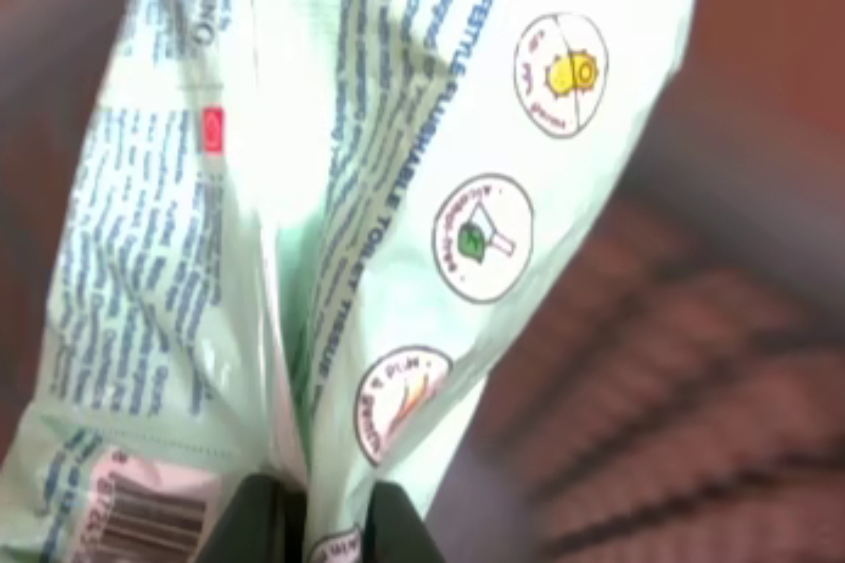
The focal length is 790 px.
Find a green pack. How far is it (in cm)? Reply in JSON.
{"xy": [398, 54], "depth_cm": 9.6}
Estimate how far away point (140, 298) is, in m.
0.109
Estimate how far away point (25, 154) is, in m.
0.273
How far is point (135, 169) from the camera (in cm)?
11.0
